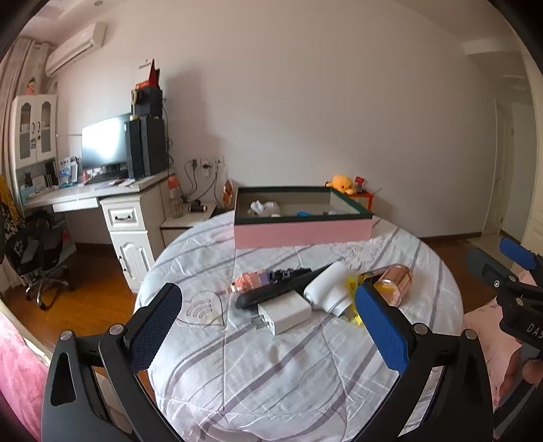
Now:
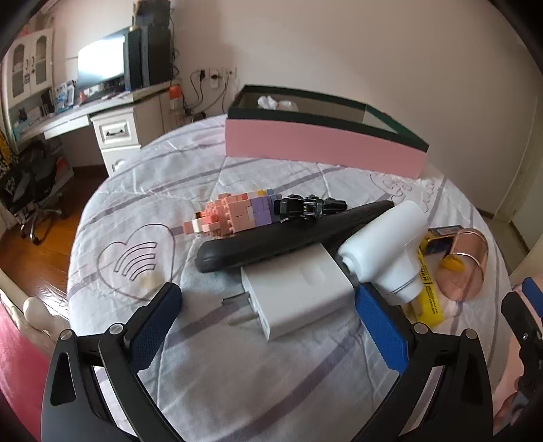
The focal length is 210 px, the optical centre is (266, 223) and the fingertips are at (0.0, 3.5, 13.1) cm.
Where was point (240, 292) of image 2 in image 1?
[258, 315]
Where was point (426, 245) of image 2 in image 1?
[363, 281]
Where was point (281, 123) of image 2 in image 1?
[268, 224]
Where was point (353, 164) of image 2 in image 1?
[319, 241]
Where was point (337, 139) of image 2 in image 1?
[305, 229]
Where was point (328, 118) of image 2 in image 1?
[299, 217]
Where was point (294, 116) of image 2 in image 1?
[277, 219]
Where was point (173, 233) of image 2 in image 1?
[217, 294]
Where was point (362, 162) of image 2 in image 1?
[325, 239]
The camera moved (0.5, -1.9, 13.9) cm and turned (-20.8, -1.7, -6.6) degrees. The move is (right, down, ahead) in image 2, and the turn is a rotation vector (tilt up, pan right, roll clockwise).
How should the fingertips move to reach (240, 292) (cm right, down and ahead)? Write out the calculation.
In image 1: (258, 315)
Lens distortion: too large to triangulate
Estimated depth ≈ 11.3 cm
Right of the camera ≈ -1.4 cm
Down from the camera ≈ 3.9 cm
Offset = (right, down, depth) - fingertips = (-1.4, 3.9, 11.3) - (0.0, 3.5, 13.1) = (-1.4, 0.4, -1.8) cm
Between the fingers? yes
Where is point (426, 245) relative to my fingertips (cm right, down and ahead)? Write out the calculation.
In image 1: (363, 281)
Lens distortion: too large to triangulate
Estimated depth ≈ 13.8 cm
Right of the camera ≈ 13.6 cm
Down from the camera ≈ 1.9 cm
Offset = (right, down, depth) - fingertips = (13.6, 1.9, 13.8) - (0.0, 3.5, 13.1) = (13.6, -1.6, 0.7) cm
Between the fingers? no
